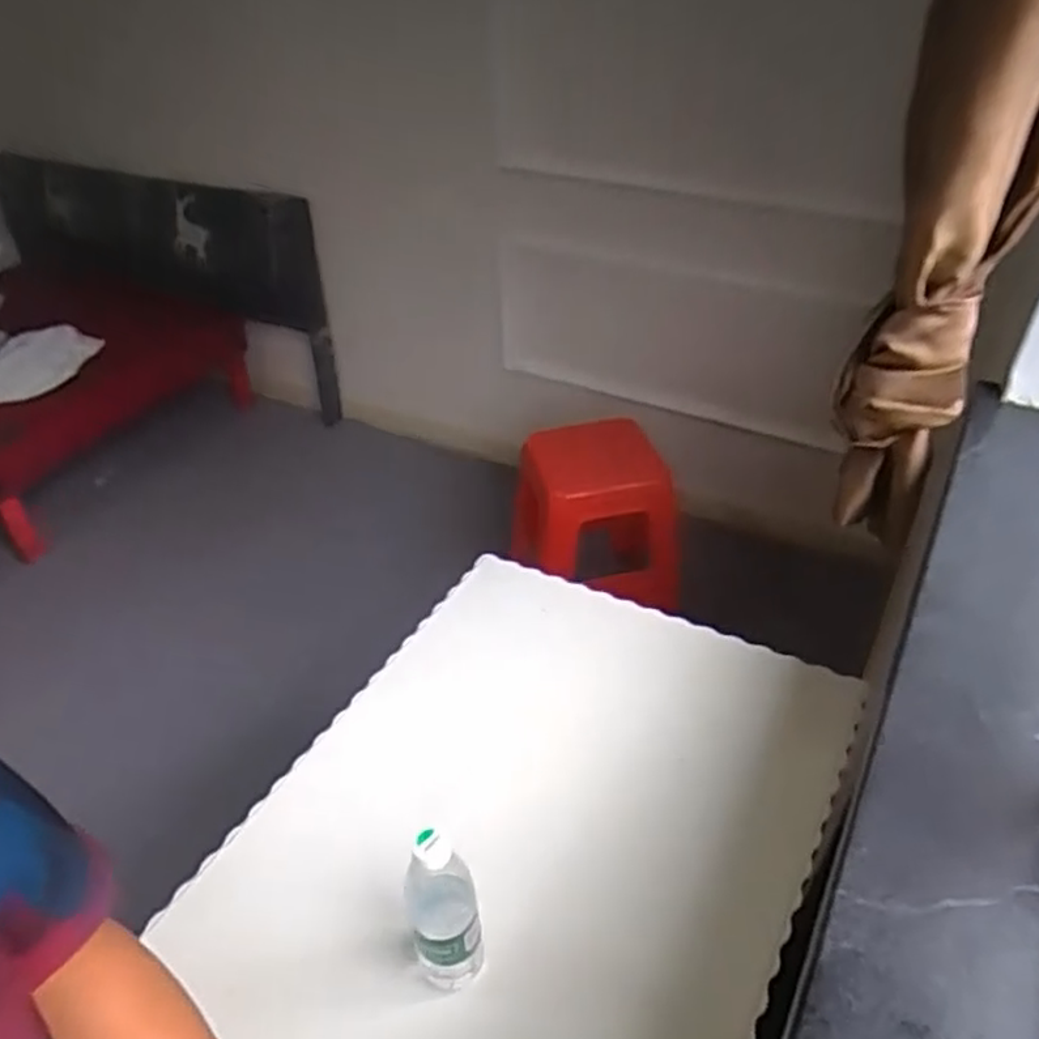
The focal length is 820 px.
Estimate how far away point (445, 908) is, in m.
0.728
